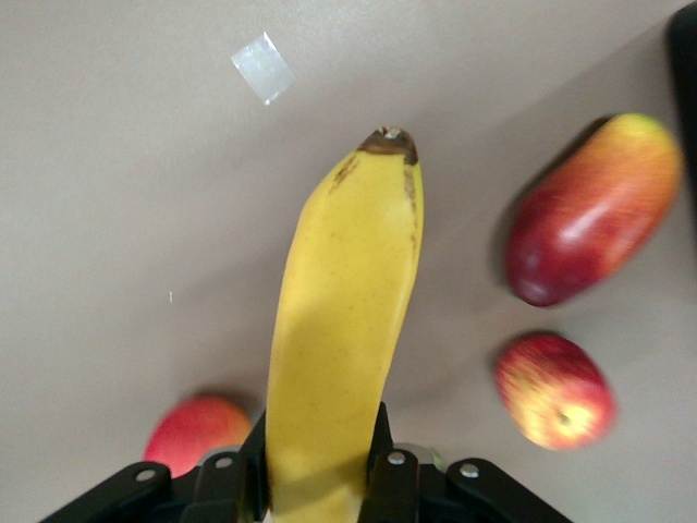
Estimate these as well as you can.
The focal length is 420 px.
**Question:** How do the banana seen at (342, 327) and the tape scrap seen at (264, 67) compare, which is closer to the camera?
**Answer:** banana

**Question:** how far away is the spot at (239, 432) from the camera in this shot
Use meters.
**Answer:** 0.301

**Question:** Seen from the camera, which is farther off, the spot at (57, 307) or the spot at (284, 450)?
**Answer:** spot at (57, 307)

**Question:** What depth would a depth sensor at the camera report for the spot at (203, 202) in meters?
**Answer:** 0.265

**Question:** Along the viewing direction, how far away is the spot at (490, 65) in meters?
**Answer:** 0.239

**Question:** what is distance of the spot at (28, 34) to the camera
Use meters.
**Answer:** 0.223

